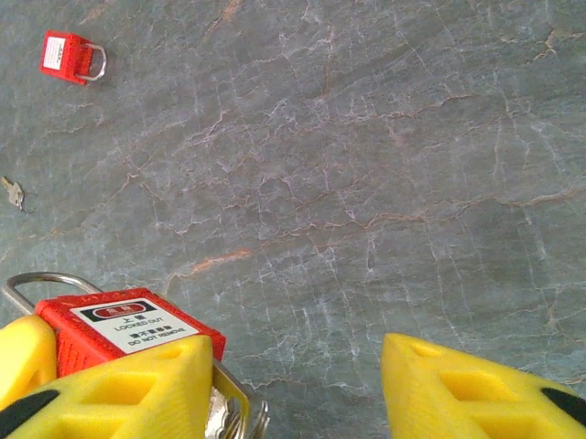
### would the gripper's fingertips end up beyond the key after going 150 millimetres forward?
No.

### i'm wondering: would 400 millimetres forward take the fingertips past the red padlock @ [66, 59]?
Yes.

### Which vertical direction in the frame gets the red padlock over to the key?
down

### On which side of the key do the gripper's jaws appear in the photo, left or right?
right

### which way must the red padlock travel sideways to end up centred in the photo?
right

